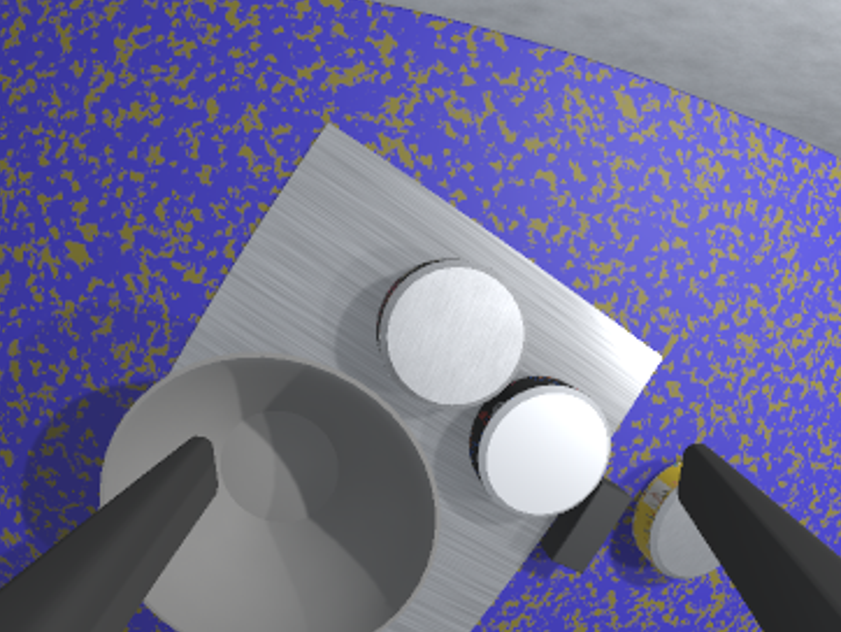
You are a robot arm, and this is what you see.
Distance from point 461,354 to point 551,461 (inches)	3.4
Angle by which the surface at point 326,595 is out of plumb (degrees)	30
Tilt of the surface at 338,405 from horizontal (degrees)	56
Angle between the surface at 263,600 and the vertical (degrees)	31
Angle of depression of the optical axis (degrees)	80
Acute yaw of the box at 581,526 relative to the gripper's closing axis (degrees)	60
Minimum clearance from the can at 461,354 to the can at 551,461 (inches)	0.3
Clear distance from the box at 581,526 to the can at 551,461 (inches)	0.2
